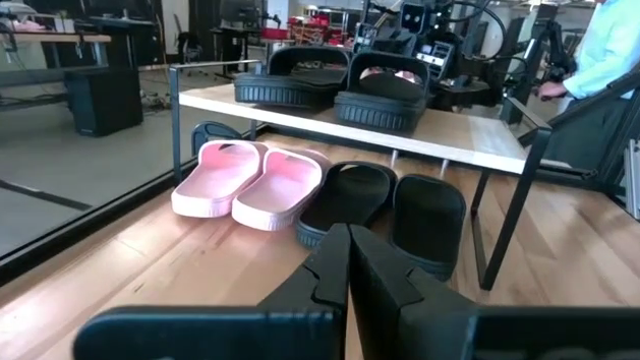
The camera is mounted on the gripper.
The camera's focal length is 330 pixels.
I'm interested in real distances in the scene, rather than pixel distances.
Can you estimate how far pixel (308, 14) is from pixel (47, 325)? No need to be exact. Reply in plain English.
My estimate is 5.4 m.
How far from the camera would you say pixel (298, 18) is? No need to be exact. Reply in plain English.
I'd say 5.0 m.
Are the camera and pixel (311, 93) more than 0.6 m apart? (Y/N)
N
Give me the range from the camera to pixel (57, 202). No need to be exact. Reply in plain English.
It's roughly 1.9 m from the lens.
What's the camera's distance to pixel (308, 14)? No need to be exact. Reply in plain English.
Looks like 5.0 m.
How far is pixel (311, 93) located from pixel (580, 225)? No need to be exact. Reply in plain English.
Roughly 0.5 m.
